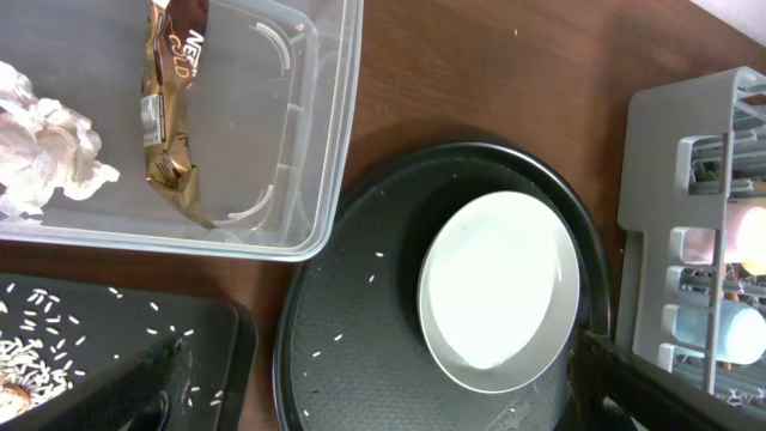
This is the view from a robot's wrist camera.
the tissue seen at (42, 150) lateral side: left
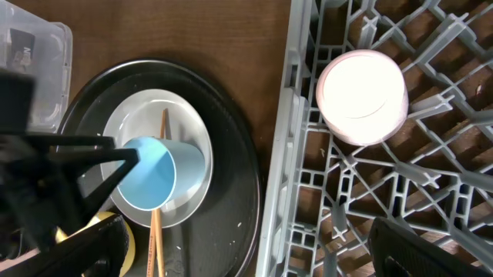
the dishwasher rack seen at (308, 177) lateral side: right
